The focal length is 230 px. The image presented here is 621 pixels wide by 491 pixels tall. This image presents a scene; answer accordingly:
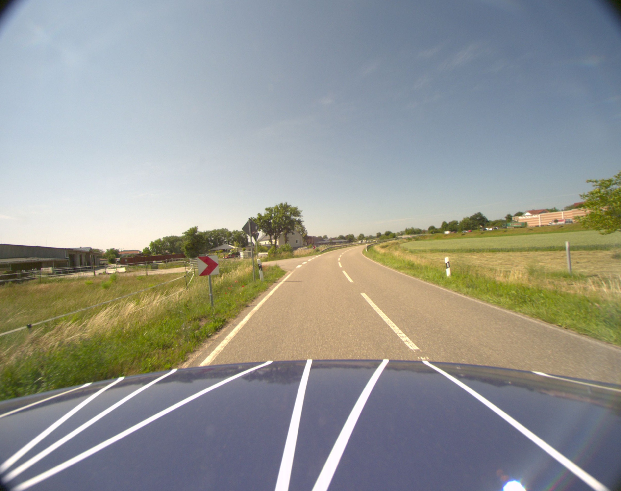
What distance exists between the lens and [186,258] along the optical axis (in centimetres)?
4469

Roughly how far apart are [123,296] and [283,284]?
9886 mm

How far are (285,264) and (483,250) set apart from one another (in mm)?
28668

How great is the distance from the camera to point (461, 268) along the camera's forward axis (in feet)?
33.7

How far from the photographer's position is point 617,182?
16.5 meters

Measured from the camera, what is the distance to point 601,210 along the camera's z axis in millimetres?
17536

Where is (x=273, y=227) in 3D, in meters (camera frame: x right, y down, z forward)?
(-11.15, -5.41, 68.93)

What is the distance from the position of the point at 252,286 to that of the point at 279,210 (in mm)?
63620

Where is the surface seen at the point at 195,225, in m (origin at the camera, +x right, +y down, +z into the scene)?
(-27.25, -4.68, 53.53)

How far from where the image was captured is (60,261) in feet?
157

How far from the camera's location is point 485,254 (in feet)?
89.9

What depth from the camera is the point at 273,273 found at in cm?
1271

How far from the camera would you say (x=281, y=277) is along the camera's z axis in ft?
37.3

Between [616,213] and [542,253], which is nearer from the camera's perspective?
[616,213]

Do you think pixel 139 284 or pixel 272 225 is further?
pixel 272 225

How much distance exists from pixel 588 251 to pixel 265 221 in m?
61.1

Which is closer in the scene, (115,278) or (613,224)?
(613,224)

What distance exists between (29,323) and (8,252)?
193ft

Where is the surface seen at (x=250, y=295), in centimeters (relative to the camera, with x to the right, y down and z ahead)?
(-188, 155, 703)

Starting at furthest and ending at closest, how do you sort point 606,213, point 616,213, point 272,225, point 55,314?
point 272,225
point 606,213
point 616,213
point 55,314

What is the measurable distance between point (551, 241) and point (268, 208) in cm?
6175

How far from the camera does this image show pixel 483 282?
924 cm

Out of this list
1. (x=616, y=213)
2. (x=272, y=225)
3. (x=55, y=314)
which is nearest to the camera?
(x=55, y=314)
